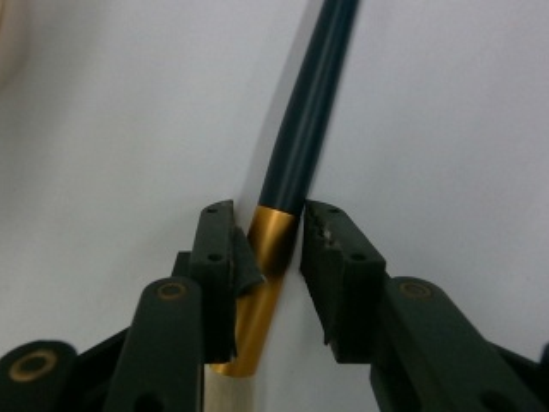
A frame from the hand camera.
Along the viewing direction, how far away is the spot at <493, 241>? (in centimeters) 11.3
What depth does the camera see the spot at <139, 62> at? (in centimeters) 10.7
Report the depth value at the spot at <534, 153>. (in centimeters) 11.4
How far does the spot at <71, 138> sit from the spot at <143, 222>? (in centimeters) 3.3
What is the depth value of the spot at <71, 138>? (in centimeters) 10.6
Tell me how far into the scene the spot at <211, 153> sits, measured from the camera. (in centimeters) 10.8
How much distance separates the camera from the spot at <143, 222>? (in centimeters) 10.7
In this picture, how far from the camera is the spot at <150, 98>? (in centimeters) 10.7
